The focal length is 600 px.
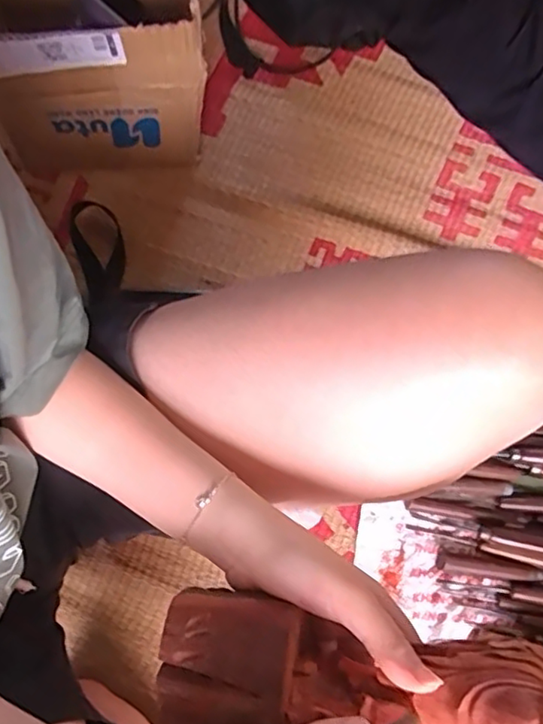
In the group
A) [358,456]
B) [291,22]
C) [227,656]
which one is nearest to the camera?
[227,656]

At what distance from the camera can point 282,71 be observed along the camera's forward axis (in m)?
0.87

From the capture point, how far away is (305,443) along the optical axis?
0.34 m

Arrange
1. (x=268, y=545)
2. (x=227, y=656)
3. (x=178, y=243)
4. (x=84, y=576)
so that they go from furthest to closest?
1. (x=178, y=243)
2. (x=84, y=576)
3. (x=268, y=545)
4. (x=227, y=656)

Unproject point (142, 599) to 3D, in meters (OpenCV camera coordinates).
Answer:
(-0.139, 0.258, 0.604)

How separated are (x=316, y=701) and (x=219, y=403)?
0.569ft

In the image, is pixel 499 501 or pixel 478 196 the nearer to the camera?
pixel 499 501

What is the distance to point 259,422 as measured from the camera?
0.35m

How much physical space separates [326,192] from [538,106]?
25.7 cm

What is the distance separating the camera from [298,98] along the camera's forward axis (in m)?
0.86

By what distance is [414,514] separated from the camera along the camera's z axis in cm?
67.5

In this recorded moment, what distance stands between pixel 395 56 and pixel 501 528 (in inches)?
24.75

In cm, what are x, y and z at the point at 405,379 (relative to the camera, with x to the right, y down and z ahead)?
(6.7, 1.2, 32.1)

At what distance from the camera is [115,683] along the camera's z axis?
1.914ft

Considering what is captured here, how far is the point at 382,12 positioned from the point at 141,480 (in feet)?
2.35

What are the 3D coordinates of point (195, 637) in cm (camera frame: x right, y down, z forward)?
(-3.8, 13.9, 28.0)

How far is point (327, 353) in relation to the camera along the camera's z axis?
335 millimetres

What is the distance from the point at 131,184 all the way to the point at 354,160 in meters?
0.29

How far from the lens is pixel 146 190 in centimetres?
79.7

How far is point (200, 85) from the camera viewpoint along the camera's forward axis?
67.7cm

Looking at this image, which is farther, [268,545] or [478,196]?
[478,196]

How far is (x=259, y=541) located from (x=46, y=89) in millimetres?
566

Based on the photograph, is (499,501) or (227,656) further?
(499,501)
